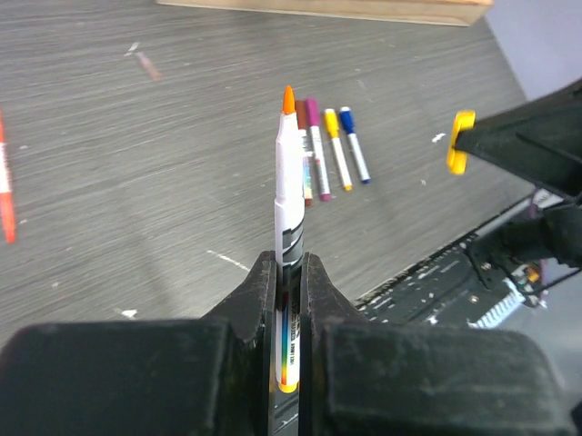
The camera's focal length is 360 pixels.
Query: Looking from the camera, how much further away is the spot at [393, 56] than the white pen at [289, 195]? A rough figure will do.
Result: Around 452 mm.
Query: Are the camera and the spot at [17, 27] more than 200 mm apart? True or false?
Result: True.
Query: Can you see whether the cap at [465, 121] or the spot at [55, 143] is farther from the camera?
Result: The spot at [55, 143].
Query: From where this photo was taken, how far away is the spot at [108, 82]? A rough figure will do.
Result: Around 382 mm.
Query: How far is the spot at [238, 61] from where the picture was taken? A rough figure will do.
Result: Around 452 mm.
